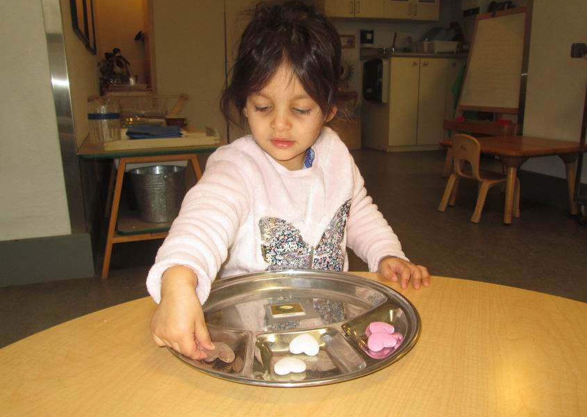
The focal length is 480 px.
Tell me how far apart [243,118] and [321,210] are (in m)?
0.25

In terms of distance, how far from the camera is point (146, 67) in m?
6.70

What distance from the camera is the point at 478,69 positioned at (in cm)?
427

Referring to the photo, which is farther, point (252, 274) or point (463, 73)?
point (463, 73)

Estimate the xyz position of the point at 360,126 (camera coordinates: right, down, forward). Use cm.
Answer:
(86, -106, 620)

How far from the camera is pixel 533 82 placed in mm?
3543

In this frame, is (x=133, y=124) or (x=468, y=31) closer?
(x=133, y=124)

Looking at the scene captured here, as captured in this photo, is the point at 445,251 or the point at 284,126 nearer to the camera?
the point at 284,126

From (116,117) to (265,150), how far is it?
1567mm

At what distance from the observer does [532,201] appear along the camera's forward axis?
350cm

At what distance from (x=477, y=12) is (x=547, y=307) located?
588cm

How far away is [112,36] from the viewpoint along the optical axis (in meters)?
6.72

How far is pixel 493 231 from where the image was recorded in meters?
2.81

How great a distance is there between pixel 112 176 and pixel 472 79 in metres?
3.18

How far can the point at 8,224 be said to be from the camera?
1982 millimetres

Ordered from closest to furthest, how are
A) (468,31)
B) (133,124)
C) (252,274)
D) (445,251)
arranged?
(252,274), (445,251), (133,124), (468,31)

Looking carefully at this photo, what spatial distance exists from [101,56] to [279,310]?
6527 millimetres

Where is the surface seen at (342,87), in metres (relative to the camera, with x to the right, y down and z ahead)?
(0.10, -0.25, 0.98)

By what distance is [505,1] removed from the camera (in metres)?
4.80

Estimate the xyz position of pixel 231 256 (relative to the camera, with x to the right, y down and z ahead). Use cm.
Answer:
(-12, 9, 93)

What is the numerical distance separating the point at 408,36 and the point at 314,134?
606 cm

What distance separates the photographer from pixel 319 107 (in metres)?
0.86

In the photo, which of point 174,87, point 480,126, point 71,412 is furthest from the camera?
point 174,87
